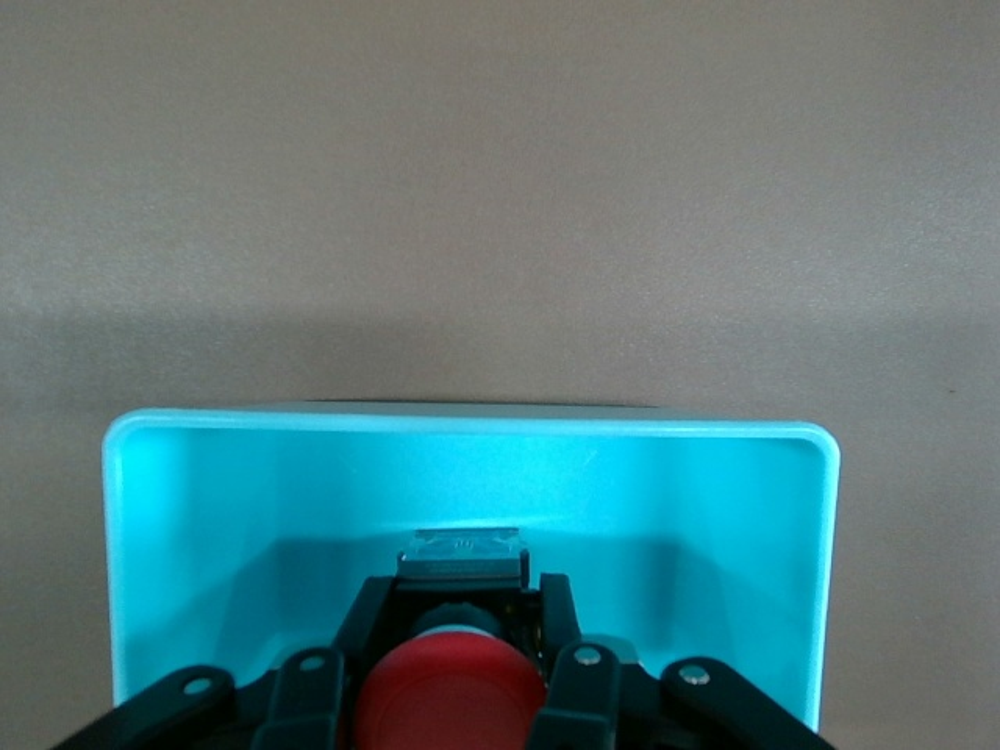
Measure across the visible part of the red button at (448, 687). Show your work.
Physical size: about 3.4 cm
Endpoints: (361, 687), (544, 687)
Size in the image = 544 - 361 = 183 px
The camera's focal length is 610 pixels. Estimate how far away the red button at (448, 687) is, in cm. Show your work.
Depth = focal length * physical size / size in the image = 610 * 3.4 / 183 = 11.3 cm
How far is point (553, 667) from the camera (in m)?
0.115
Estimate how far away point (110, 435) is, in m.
0.111
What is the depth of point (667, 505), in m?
0.190
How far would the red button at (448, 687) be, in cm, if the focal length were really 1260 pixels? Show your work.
Depth = focal length * physical size / size in the image = 1260 * 3.4 / 183 = 23.4 cm
